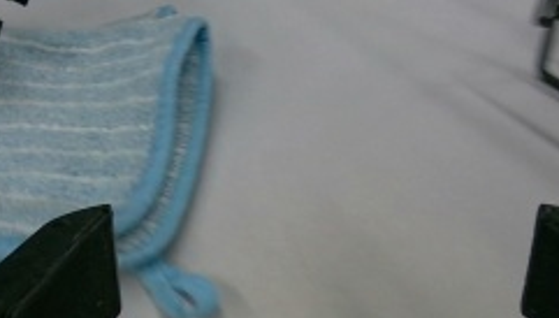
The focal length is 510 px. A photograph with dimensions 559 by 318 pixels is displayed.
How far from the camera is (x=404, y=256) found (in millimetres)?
189

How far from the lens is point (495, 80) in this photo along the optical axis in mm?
242

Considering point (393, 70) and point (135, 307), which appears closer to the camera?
point (135, 307)

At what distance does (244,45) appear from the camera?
0.966ft

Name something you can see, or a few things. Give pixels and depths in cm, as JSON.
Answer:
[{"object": "cloth", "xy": [52, 138], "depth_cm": 24.7}]

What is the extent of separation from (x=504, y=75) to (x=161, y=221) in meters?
0.172

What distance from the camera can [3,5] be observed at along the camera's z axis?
376 millimetres

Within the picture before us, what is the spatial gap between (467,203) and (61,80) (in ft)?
0.701

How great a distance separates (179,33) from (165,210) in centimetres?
10.7

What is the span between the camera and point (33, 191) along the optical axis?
0.738 feet

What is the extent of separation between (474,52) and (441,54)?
1.6 cm

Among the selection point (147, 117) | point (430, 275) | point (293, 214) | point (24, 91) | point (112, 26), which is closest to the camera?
point (430, 275)

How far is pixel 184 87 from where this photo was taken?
26.3 centimetres

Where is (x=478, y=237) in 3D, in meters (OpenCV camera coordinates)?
(0.075, 0.030, 0.189)

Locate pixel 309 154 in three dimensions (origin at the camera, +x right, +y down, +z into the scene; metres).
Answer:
(0.014, -0.002, 0.231)

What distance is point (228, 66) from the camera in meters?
0.284

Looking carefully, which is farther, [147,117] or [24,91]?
[24,91]

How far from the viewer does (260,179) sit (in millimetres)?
226
